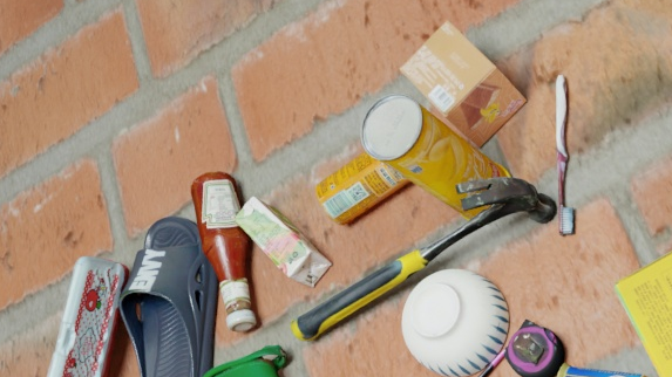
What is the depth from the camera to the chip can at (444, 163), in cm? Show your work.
Edge pixels: (361, 125), (479, 212)
Real size across the view ~ 15.1 cm
Apparent size = sqrt((479 - 361)**2 + (212 - 125)**2) = 147 px
Focal length ~ 1080 px
Distance = focal length * real size / apparent size = 1080 * 15.1 / 147 = 110.9 cm
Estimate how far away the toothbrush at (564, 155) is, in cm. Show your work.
Edge pixels: (558, 75), (567, 236)
Real size across the view ~ 17.4 cm
Apparent size = sqrt((567 - 558)**2 + (236 - 75)**2) = 161 px
Distance = focal length * real size / apparent size = 1080 * 17.4 / 161 = 116.7 cm
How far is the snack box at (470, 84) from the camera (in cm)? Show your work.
Edge pixels: (422, 44), (503, 125)
Real size across the view ~ 12.8 cm
Apparent size = sqrt((503 - 422)**2 + (125 - 44)**2) = 115 px
Distance = focal length * real size / apparent size = 1080 * 12.8 / 115 = 120.2 cm
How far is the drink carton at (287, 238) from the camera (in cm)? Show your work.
Edge pixels: (242, 206), (319, 280)
Real size across the view ~ 12.7 cm
Apparent size = sqrt((319 - 242)**2 + (280 - 206)**2) = 107 px
Distance = focal length * real size / apparent size = 1080 * 12.7 / 107 = 128.2 cm
